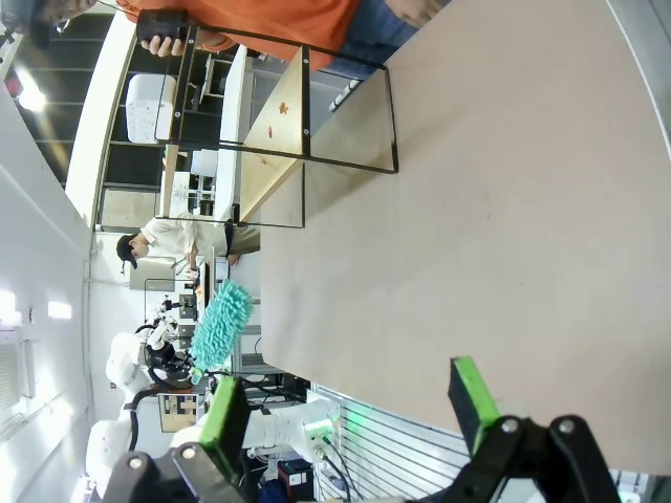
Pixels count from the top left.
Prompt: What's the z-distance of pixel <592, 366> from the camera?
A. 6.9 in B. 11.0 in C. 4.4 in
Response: B. 11.0 in

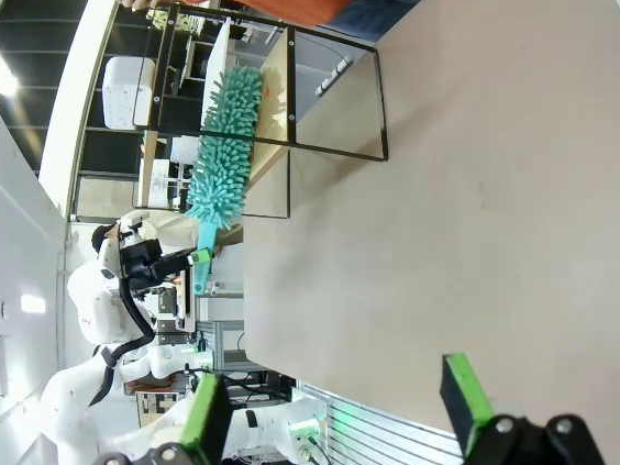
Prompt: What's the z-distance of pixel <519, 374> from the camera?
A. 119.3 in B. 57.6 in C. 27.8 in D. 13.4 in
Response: D. 13.4 in

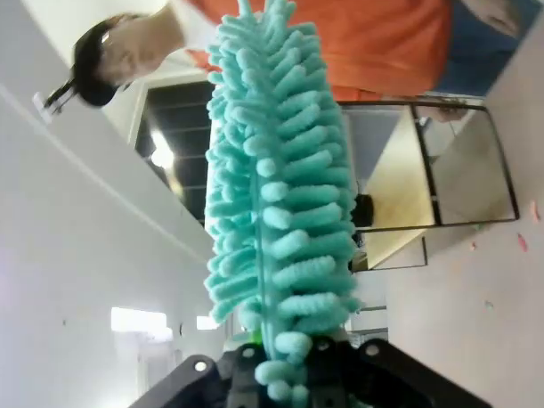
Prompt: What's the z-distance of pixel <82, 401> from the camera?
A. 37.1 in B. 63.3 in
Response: B. 63.3 in

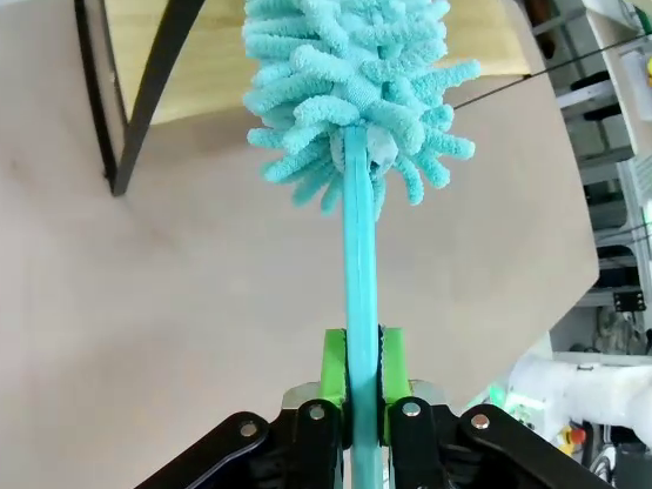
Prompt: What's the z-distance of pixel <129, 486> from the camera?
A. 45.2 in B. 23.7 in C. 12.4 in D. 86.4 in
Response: C. 12.4 in

